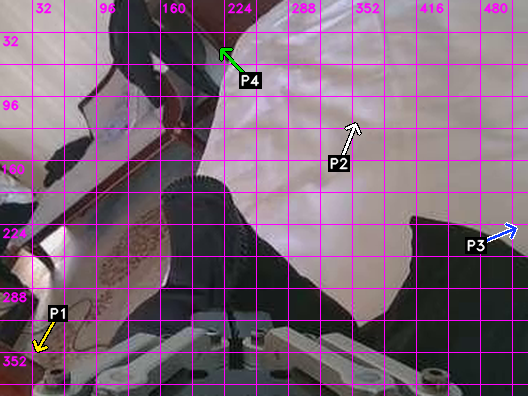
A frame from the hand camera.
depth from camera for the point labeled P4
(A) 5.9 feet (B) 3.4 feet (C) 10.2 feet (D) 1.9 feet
C
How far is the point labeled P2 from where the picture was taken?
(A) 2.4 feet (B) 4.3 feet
A
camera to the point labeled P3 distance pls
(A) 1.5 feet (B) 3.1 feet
A
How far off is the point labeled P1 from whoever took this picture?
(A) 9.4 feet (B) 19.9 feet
A
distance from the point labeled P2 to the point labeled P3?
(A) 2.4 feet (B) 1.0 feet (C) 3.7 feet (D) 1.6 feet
B
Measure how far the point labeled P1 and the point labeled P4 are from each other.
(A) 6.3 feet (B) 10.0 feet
A
